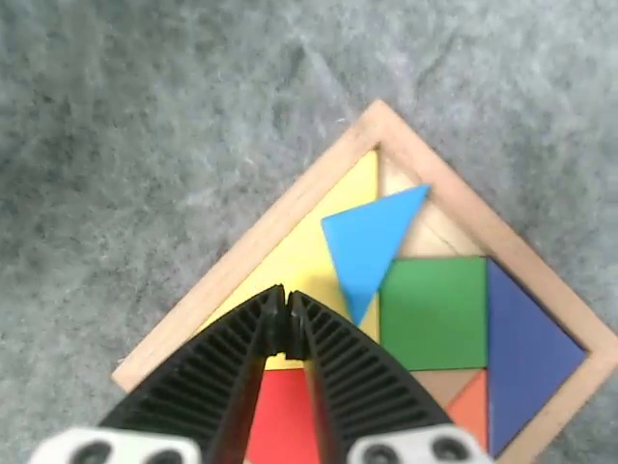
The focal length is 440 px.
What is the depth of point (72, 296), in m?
0.145
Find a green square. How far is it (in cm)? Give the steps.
Position in the image: (432, 311)
Edges: (432, 258), (435, 369)
Span in the image = sqrt((435 - 432)^2 + (369 - 258)^2) = 111 px
True span: about 3.7 cm
Distance from the camera = focal length * true span / span in the image = 440 * 3.7 / 111 = 14.7 cm
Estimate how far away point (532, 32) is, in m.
0.155
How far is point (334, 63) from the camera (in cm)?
15.0
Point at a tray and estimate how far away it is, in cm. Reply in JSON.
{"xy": [254, 247], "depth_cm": 14.2}
